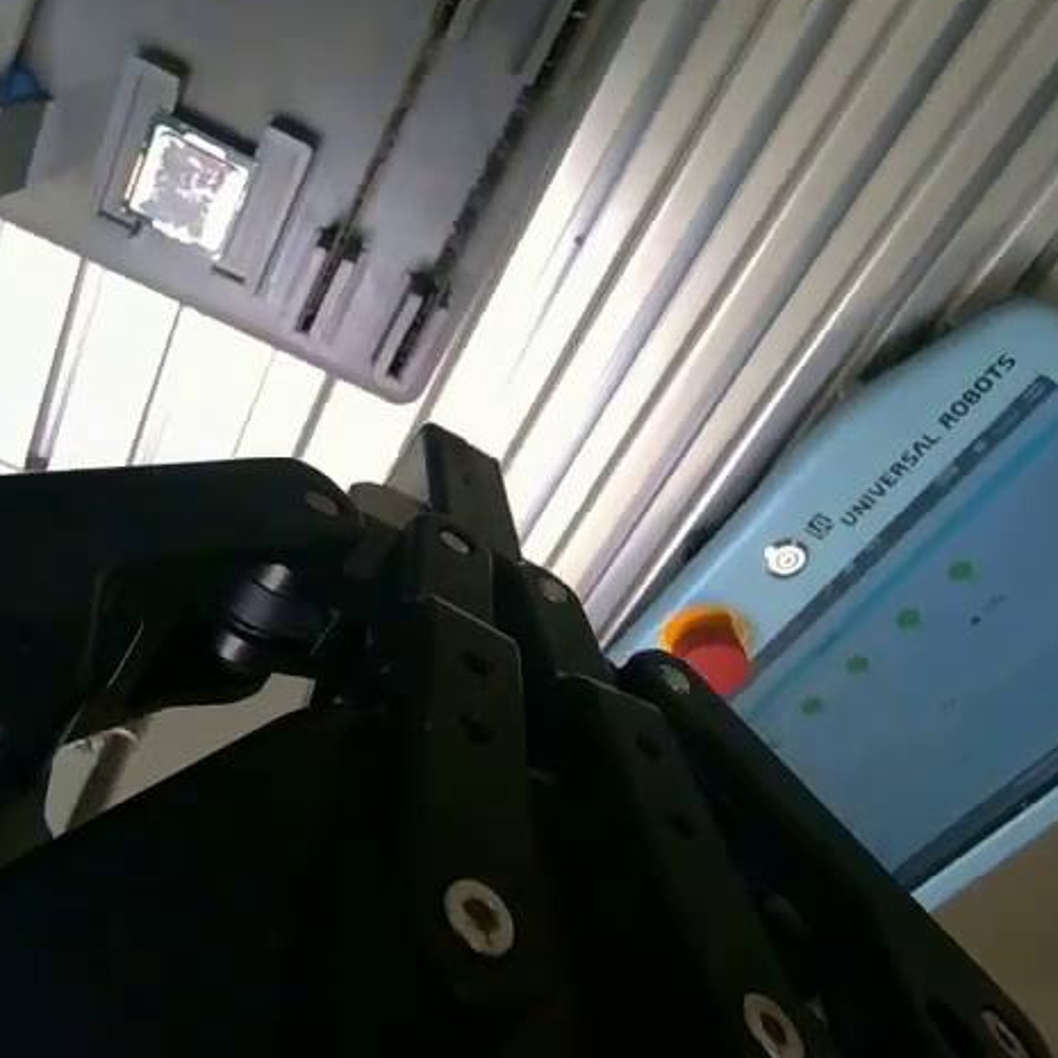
width across the processor chip: 3.6 centimeters
